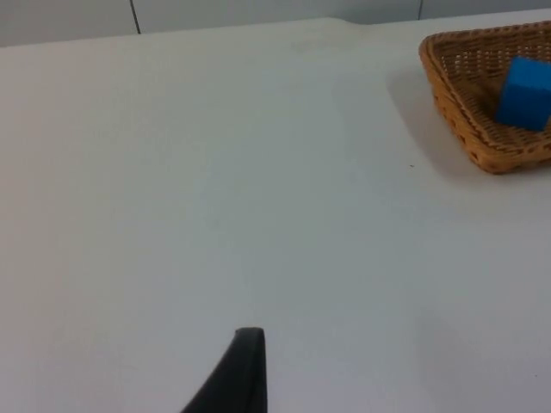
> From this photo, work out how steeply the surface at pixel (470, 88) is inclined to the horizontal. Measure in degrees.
3
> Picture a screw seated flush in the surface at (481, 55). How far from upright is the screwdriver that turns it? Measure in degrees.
73
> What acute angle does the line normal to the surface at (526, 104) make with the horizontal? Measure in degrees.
0
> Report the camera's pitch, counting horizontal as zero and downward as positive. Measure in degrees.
48
